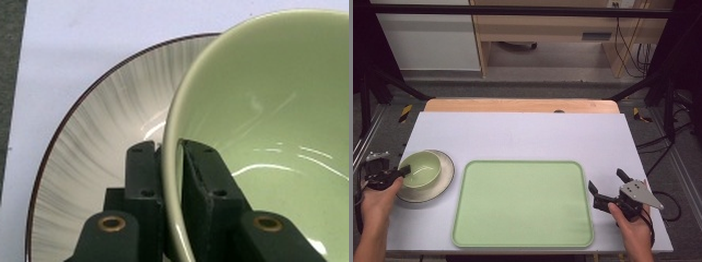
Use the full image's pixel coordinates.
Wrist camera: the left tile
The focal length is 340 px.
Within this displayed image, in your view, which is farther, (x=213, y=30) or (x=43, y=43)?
(x=213, y=30)

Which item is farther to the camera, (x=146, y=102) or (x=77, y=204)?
(x=146, y=102)

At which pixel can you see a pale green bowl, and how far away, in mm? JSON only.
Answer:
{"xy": [334, 157], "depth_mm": 169}

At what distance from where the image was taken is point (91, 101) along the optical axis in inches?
4.95

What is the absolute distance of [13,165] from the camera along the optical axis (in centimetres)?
13.5

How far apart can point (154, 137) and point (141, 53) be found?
36mm

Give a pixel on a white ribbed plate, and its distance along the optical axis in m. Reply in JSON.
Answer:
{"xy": [108, 133], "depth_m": 0.134}

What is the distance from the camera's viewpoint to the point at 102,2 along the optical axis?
19.7 centimetres

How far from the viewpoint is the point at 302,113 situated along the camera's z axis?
162mm

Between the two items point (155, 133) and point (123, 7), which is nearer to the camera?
point (155, 133)

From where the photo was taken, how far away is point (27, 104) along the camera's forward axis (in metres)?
0.151

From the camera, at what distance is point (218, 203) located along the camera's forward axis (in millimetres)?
75

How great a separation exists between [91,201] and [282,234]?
7.7 centimetres

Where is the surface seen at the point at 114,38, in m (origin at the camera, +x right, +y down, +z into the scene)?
(-0.033, -0.050, 0.185)

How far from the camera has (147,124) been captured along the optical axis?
0.149 meters

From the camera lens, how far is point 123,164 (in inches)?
5.46

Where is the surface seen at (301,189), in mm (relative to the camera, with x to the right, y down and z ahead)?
(58, 27, 164)

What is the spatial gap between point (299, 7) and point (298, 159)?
0.122 meters

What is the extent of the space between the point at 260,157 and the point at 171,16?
9.9 cm
